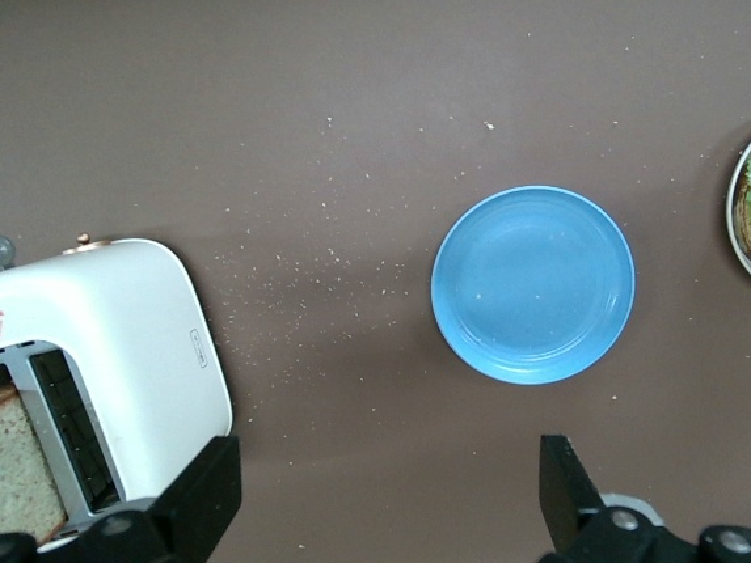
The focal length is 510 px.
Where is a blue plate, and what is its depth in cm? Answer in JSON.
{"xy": [534, 269], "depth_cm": 50.7}
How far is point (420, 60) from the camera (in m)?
0.48
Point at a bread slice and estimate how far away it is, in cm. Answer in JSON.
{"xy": [30, 503], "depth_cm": 35.5}
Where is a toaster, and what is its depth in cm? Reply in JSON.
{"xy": [109, 359], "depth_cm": 36.1}
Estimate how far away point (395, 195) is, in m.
0.50
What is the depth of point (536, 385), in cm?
53.5
